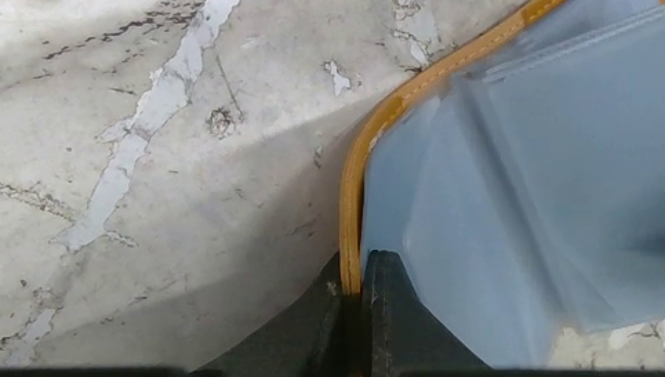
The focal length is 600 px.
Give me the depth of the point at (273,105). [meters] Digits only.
0.139
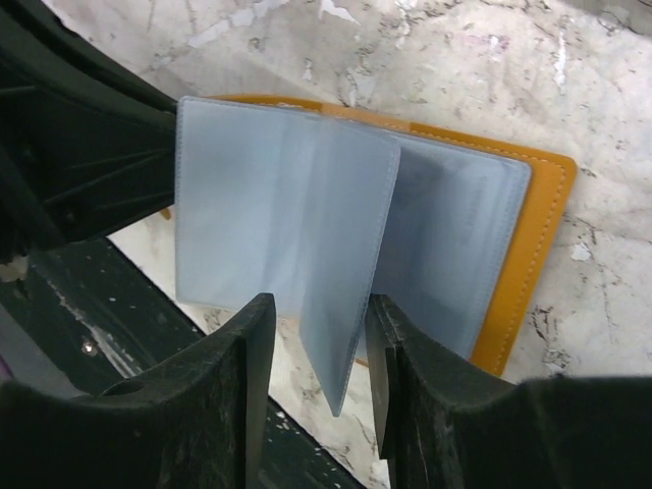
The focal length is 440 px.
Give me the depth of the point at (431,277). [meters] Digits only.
0.165
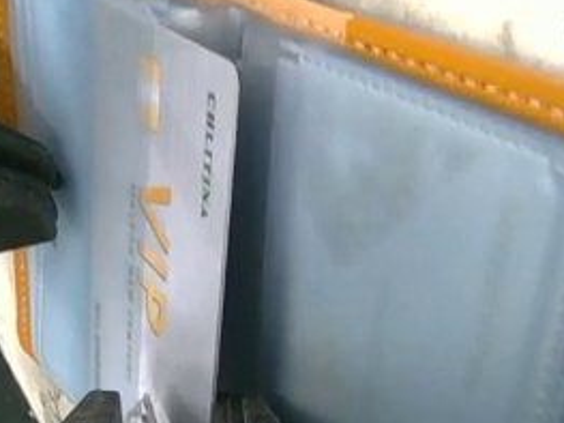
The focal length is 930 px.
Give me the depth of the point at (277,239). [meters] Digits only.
0.134
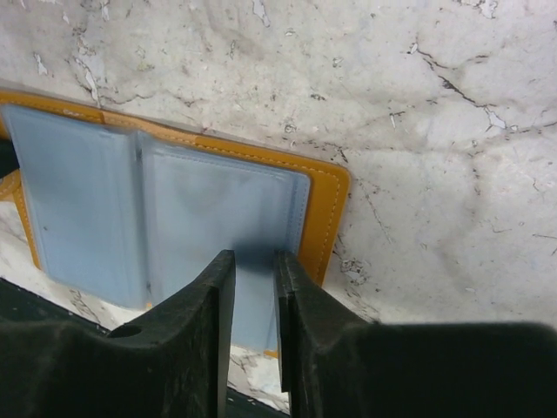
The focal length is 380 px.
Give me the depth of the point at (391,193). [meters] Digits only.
0.132
